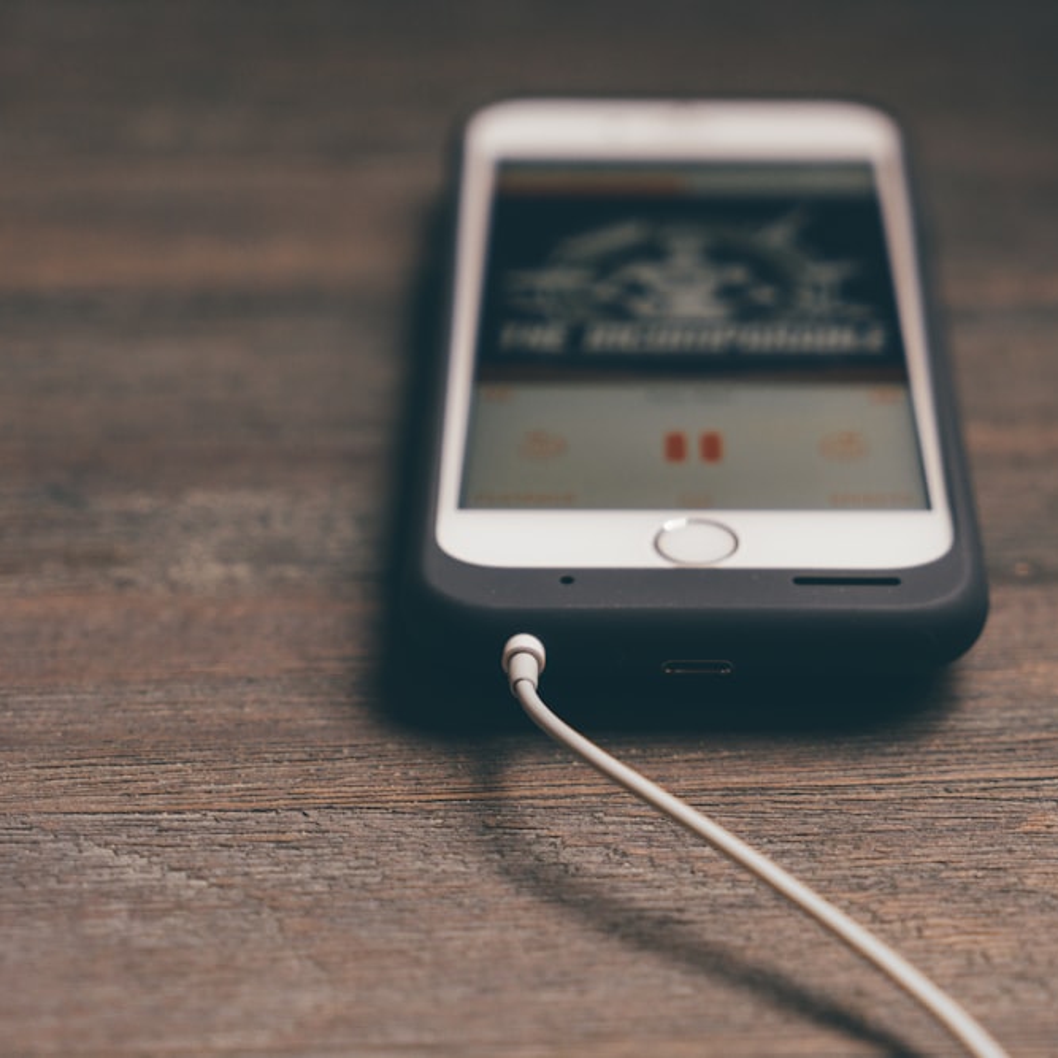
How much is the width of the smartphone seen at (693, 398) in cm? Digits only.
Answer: 7.1
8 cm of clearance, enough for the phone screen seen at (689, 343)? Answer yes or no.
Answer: Yes
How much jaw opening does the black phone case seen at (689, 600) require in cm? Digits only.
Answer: 7.0
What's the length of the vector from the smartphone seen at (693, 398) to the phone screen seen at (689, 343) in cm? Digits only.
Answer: 1.1
